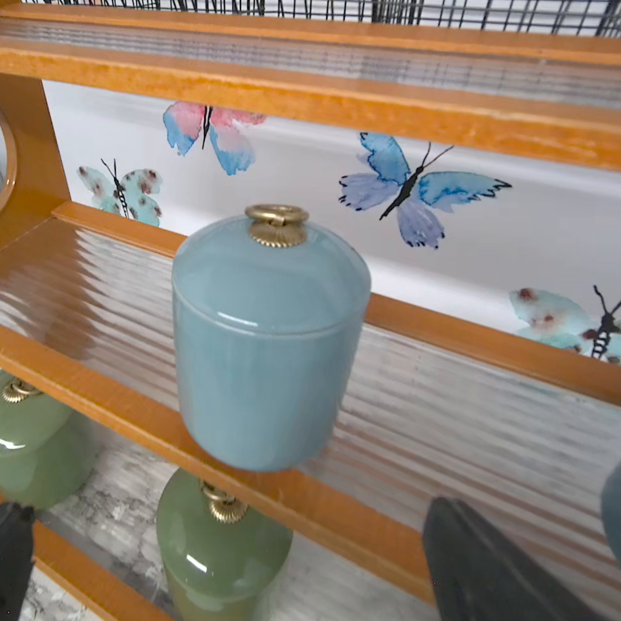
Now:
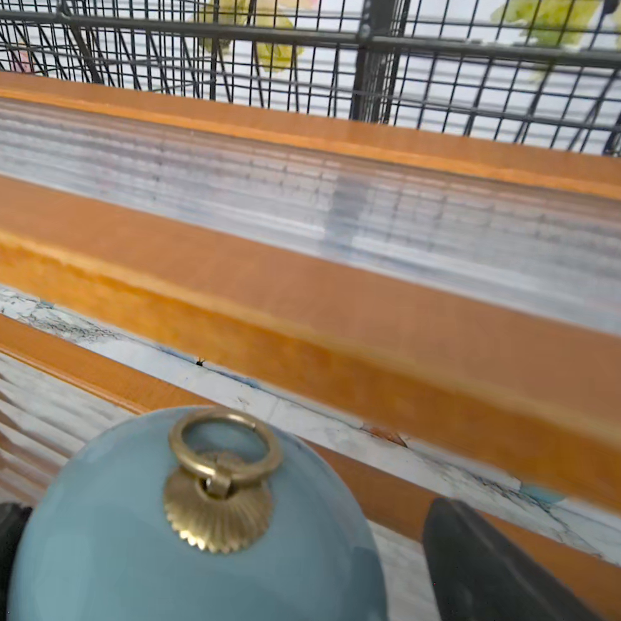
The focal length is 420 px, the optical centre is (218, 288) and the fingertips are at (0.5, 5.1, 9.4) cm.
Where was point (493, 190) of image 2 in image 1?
[457, 57]
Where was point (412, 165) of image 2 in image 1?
[408, 48]
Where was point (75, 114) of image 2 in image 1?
[178, 35]
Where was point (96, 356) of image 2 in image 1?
[161, 230]
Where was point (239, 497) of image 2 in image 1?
[288, 227]
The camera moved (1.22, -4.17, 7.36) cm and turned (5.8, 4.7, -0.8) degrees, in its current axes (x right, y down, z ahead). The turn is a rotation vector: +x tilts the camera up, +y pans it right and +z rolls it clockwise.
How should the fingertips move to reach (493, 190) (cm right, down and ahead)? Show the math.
Same point in image 1: (457, 57)
Lens distortion: small
Without the rotation = (457, 57) rotated by (-5.8, -4.7, 0.8) degrees = (406, 120)
Parallax in x = 406 - 493 = -87 px
Pixels from centre = 406 - 218 = 188 px
Depth = (focal length × move right - pixels from centre × move ahead) / parallax = (420 × 1.22 - 188 × 7.36) / (-87) = (512.4 - 1383.68) / (-87) = -871.28 / (-87) = 10.0 cm
Right of the camera = (x - centre x) × depth / focal length = (493 - 218) × 10.0 / 420 = 6.5 cm
Down from the camera = (y - centre y) × depth / focal length = (190 - 288) × 10.0 / 420 = -2.3 cm
From the fingertips = (right, down, depth) - fingertips = (6.5, -2.3, 10.0) - (0.5, 5.1, 9.4) = (6.0, -7.4, 0.6) cm
Between the fingers? no
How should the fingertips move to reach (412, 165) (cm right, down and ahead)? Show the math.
Same point in image 1: (408, 48)
Lens distortion: small, but non-square pixels can throw off triangulation
Estimated depth ≈ 11.2 cm
Right of the camera ≈ 5.2 cm
Down from the camera ≈ -3.1 cm
From the fingertips = (right, down, depth) - fingertips = (5.2, -3.1, 11.2) - (0.5, 5.1, 9.4) = (4.7, -8.2, 1.8) cm
Between the fingers? no
